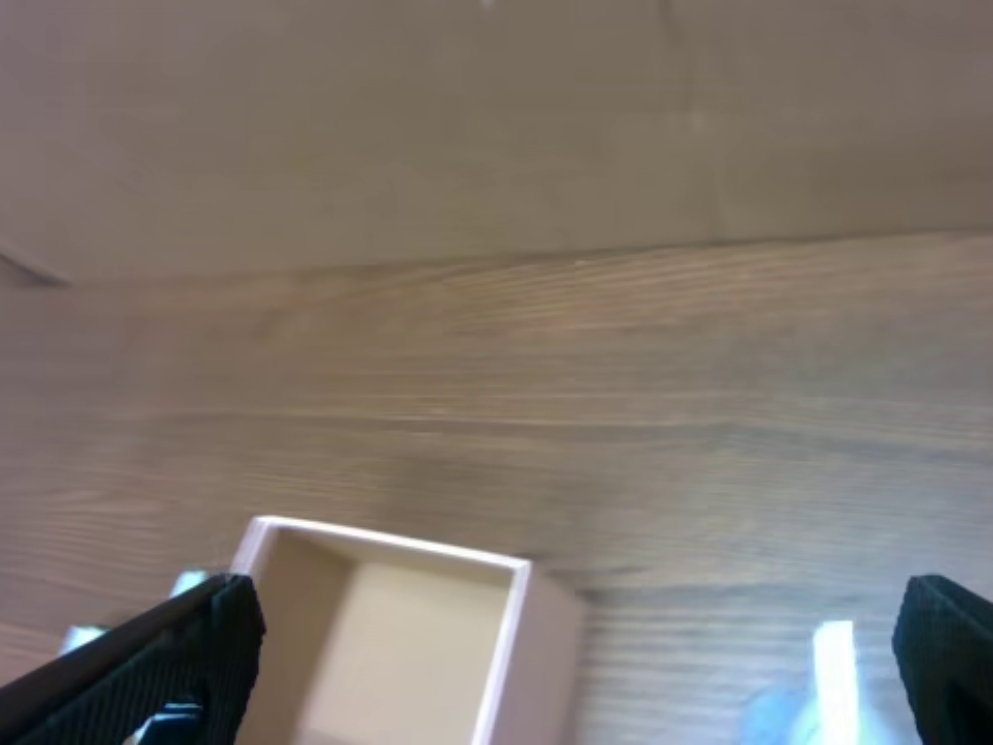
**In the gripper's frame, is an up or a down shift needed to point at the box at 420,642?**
down

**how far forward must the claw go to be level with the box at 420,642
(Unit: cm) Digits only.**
25.7

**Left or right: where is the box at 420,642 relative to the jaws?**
left

